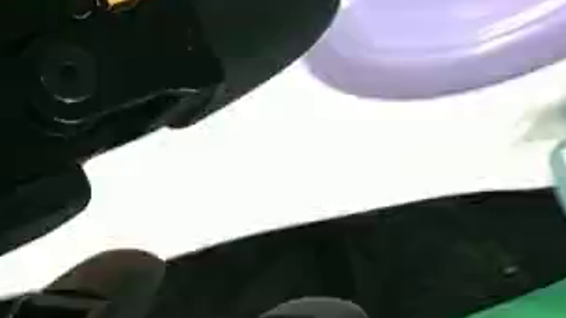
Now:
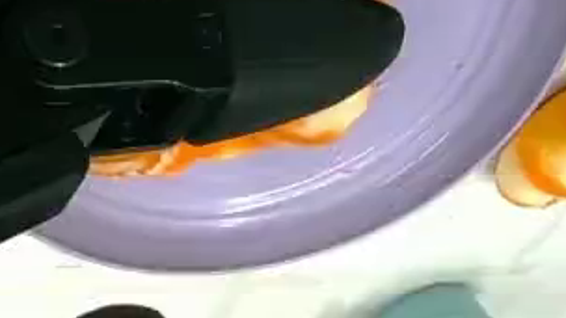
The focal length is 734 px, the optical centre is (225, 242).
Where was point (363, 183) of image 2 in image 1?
out of view
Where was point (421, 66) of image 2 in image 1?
out of view
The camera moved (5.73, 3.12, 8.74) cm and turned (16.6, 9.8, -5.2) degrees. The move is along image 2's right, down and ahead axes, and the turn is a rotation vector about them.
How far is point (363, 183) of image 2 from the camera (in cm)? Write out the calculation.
Match in image 1: out of view, so can't triangulate
Depth by eye: about 30.2 cm
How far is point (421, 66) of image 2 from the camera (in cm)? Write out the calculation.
Match in image 1: out of view, so can't triangulate
Depth by eye: about 26.5 cm
